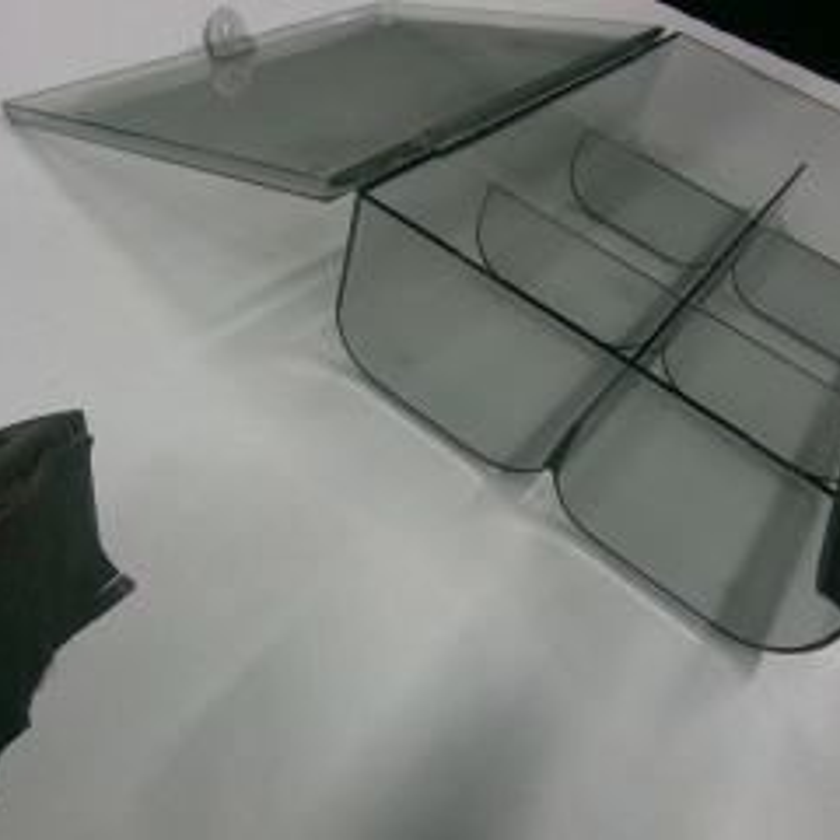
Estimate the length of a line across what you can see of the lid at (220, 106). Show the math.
True size ≈ 15.6 cm
Edge pixels: (12, 116), (558, 92)
Apparent size = √((558 − 12)² + (116 − 92)²) = 547 px
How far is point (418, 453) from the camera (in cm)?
16.9
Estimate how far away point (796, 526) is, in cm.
13.0
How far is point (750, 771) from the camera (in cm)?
13.7
